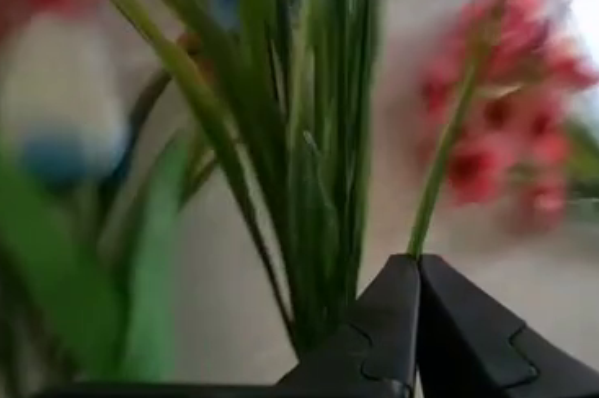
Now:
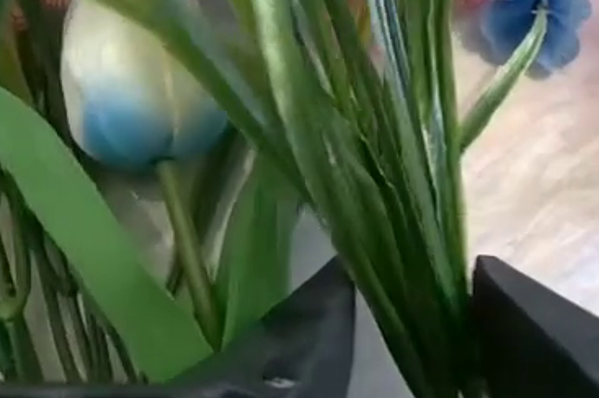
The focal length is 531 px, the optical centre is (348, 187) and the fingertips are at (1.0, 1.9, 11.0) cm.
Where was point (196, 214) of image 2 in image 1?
[98, 223]
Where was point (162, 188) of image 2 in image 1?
[73, 204]
